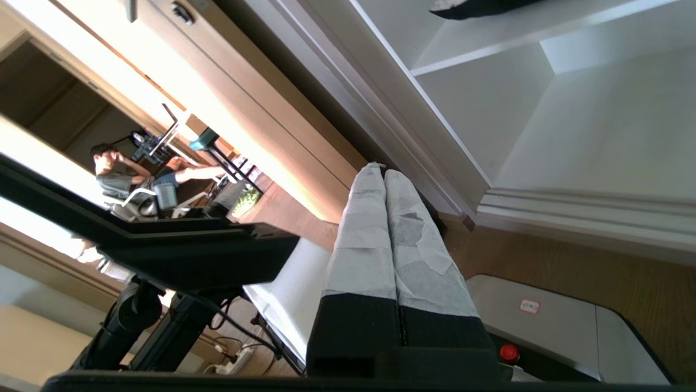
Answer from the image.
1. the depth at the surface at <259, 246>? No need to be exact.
Maybe 12 in.
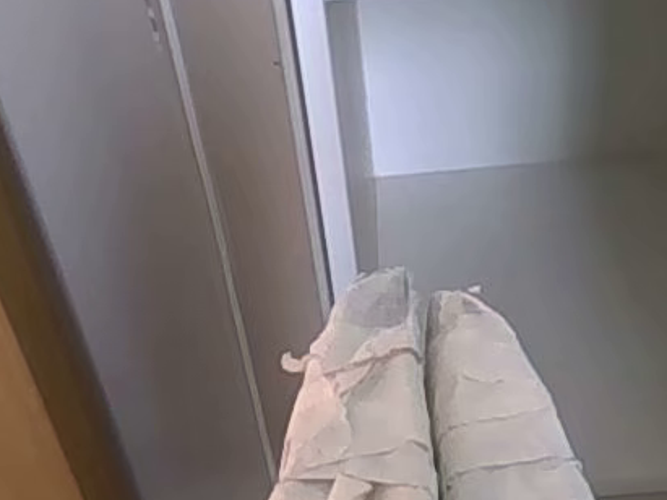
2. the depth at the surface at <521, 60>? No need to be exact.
Maybe 44 in.
